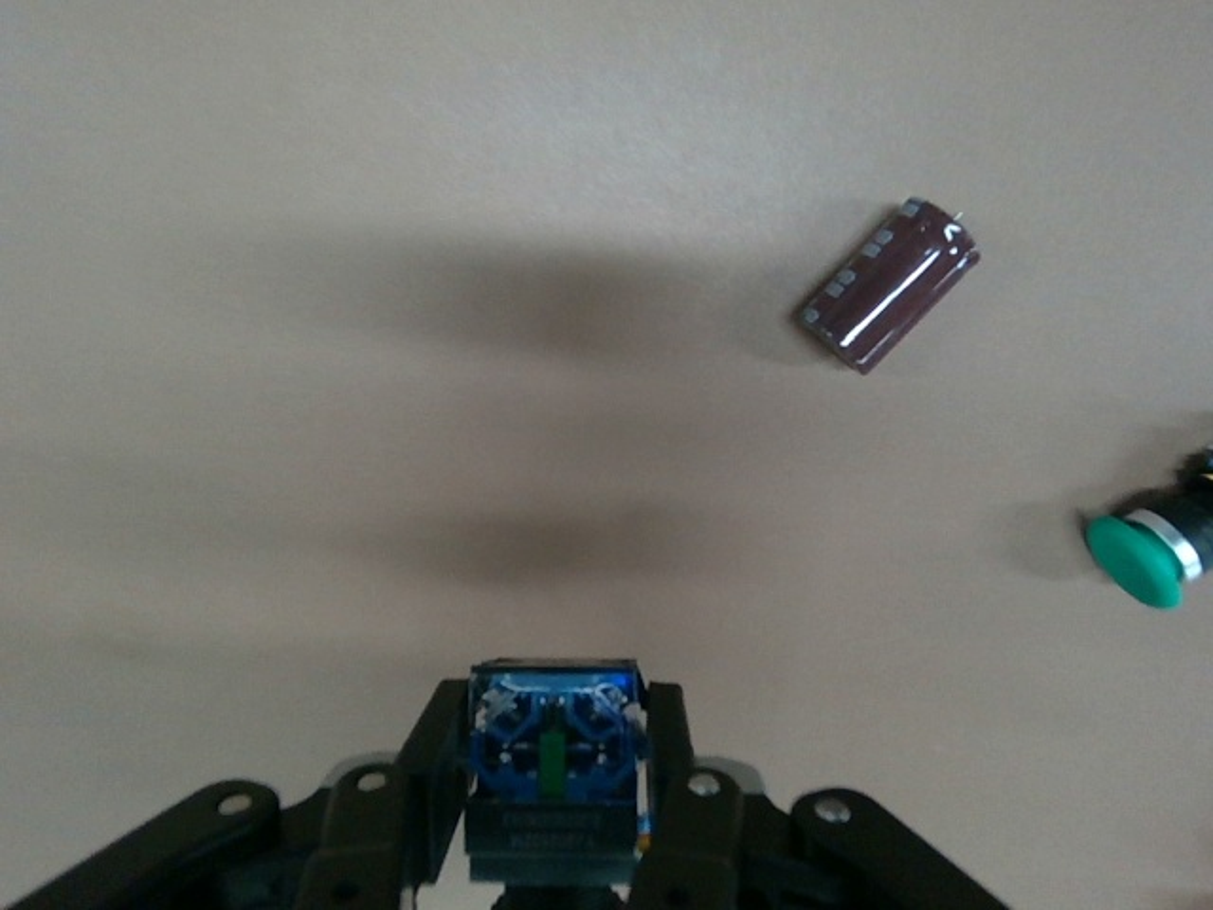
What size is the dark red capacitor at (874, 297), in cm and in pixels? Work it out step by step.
Real span ≈ 5.3 cm
Edge pixels: (828, 344), (954, 218)
Span in pixels = √((954 - 828)² + (344 - 218)²) = 178 px
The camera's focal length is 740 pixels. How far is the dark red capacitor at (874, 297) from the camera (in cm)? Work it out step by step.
Distance = focal length × real span / span in pixels = 740 × 5.3 / 178 = 22.0 cm
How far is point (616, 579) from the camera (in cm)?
28.8
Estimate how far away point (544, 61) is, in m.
0.23
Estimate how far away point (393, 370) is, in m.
0.26
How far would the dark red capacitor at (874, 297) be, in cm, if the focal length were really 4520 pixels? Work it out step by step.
Distance = focal length × real span / span in pixels = 4520 × 5.3 / 178 = 134.6 cm
